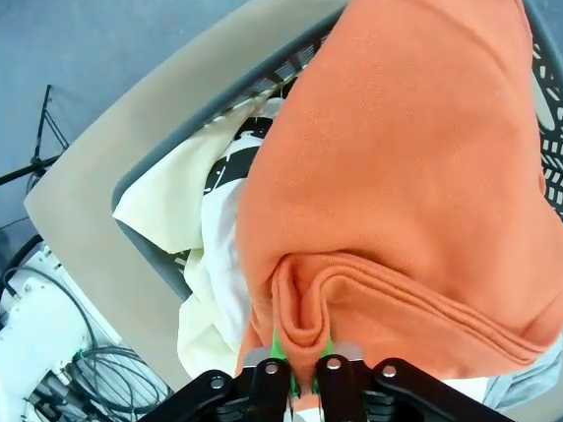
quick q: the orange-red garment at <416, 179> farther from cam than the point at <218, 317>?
no
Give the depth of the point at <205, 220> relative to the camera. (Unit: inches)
8.1
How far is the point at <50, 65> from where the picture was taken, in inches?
45.3
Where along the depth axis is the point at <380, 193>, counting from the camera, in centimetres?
14.5
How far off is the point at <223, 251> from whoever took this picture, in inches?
7.8
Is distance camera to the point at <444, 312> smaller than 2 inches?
no
